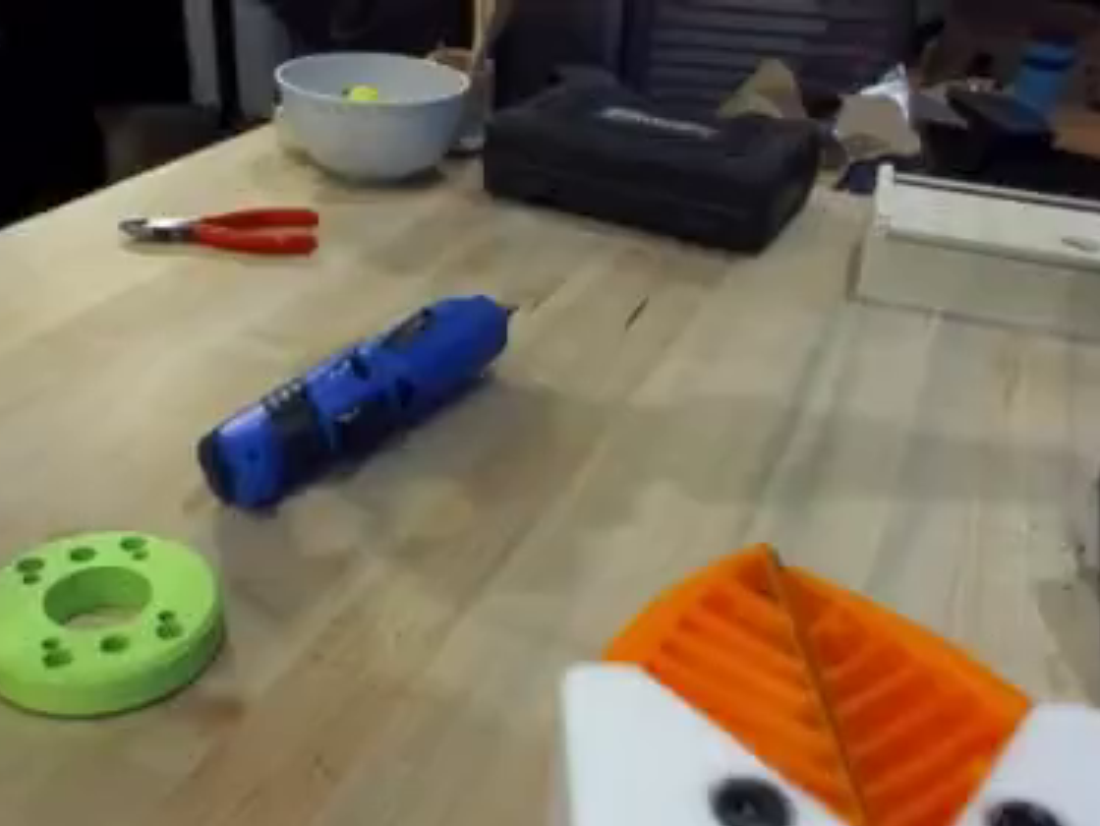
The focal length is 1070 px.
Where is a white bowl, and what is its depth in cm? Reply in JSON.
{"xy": [384, 137], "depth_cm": 80.6}
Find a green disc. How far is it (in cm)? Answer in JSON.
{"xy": [95, 609], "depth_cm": 41.8}
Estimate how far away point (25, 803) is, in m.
0.34
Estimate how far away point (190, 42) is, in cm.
259.7
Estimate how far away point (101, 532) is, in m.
0.46
